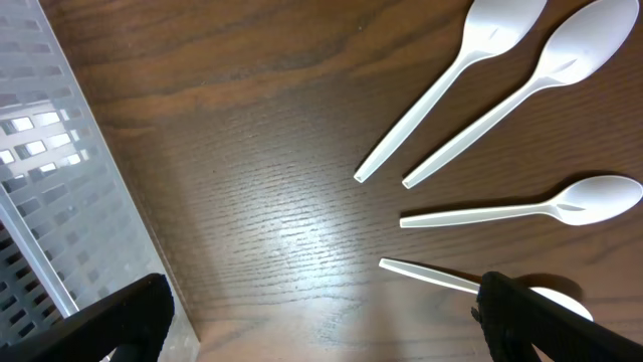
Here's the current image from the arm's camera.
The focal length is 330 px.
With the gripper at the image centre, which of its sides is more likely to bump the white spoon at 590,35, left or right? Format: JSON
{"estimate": "right"}

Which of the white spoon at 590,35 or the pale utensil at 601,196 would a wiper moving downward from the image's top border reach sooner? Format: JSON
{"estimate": "the white spoon"}

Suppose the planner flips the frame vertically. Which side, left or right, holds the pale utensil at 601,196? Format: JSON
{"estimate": "right"}

